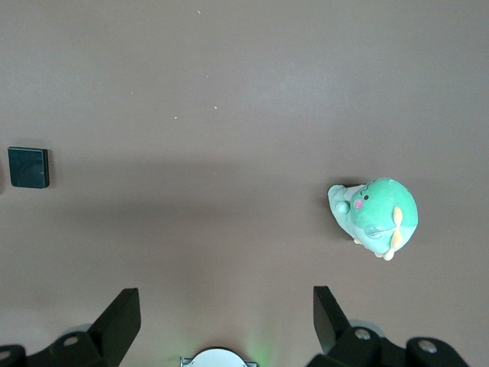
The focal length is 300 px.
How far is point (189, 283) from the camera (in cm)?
67.5
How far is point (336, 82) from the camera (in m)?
0.569
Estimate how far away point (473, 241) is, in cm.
63.4
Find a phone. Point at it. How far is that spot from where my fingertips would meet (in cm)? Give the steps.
Where the fingertips would meet: pixel (226, 292), depth ≈ 16.4 cm
Phone: pixel (28, 167), depth ≈ 60.6 cm
Ahead = object depth − fingertip depth = 60.6 − 16.4 = 44.2 cm
Right of the fingertips ≈ -43.9 cm
Down from the fingertips ≈ -9.5 cm
Total distance = √(ahead² + right² + down²) = √(44.2² + (-43.9)² + (-9.5)²) = 63.0 cm
